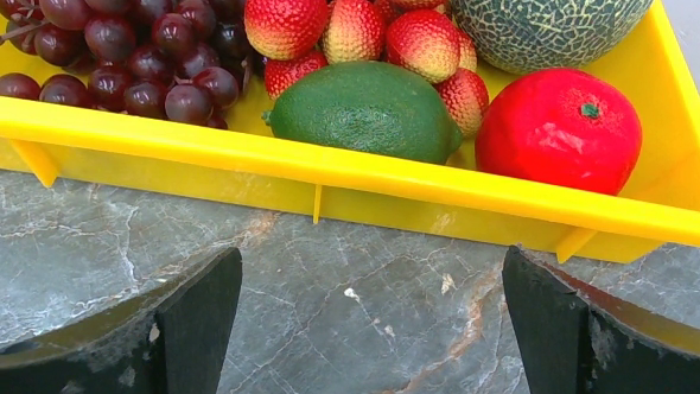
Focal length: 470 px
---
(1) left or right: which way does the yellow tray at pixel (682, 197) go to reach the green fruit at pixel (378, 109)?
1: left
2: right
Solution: 1
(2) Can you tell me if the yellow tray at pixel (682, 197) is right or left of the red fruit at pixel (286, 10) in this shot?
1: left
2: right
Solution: 2
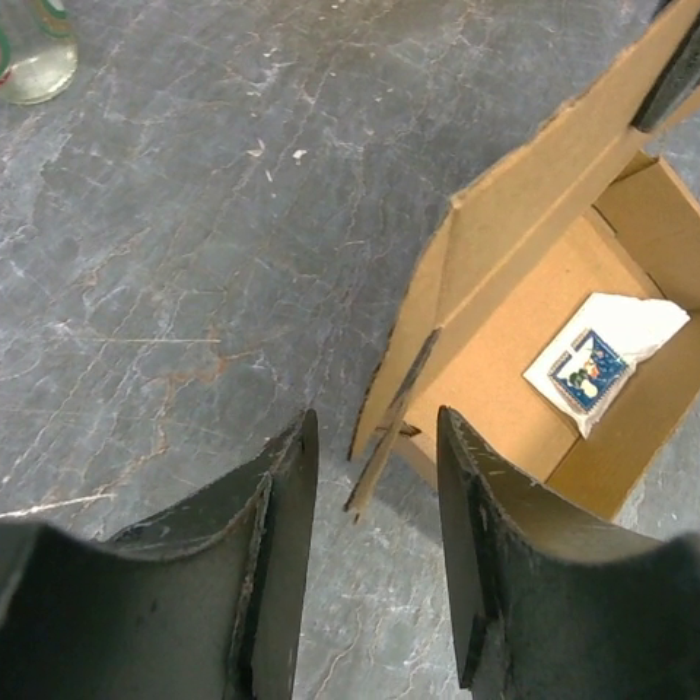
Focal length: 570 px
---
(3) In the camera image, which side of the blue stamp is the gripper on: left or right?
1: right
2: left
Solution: 2
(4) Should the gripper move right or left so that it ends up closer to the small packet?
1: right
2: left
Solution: 1
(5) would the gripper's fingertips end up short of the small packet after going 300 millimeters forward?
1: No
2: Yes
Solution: 1
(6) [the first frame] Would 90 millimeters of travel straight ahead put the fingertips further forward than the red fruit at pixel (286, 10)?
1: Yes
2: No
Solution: 2
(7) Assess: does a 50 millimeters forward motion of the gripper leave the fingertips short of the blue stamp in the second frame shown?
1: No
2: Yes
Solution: 2
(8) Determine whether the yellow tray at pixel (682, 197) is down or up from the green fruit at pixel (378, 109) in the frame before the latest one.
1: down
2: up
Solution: 1
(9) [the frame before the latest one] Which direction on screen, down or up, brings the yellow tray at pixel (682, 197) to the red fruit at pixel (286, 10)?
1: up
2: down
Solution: 1
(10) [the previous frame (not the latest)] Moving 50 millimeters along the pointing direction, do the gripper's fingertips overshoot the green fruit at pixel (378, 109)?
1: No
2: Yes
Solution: 1
